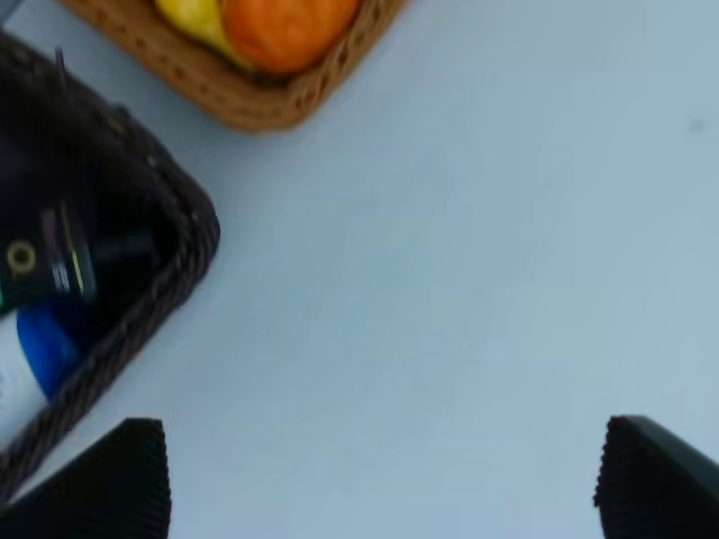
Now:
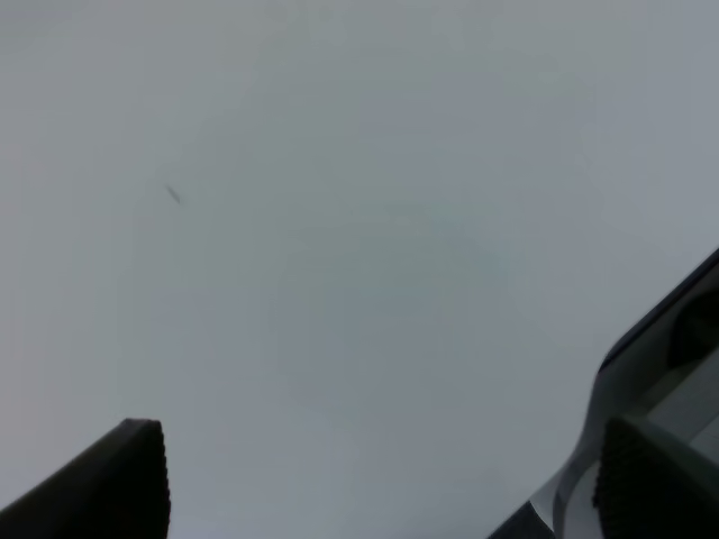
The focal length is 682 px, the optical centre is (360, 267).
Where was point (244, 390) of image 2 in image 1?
out of view
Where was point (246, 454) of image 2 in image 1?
out of view
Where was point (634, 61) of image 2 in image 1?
out of view
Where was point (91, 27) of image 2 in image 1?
out of view
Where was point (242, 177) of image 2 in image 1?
out of view
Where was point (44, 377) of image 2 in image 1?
out of view
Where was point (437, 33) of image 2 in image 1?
out of view
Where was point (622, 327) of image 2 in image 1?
out of view
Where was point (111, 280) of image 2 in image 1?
out of view
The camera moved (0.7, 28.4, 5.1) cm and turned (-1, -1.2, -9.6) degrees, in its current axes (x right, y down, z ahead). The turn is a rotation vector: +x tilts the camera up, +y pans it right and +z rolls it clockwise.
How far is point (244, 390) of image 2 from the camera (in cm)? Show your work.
Match in image 1: out of view, so can't triangulate
Depth by eye ≈ 32.4 cm
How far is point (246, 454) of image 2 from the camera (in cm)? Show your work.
Match in image 1: out of view, so can't triangulate
Depth by eye ≈ 32.2 cm
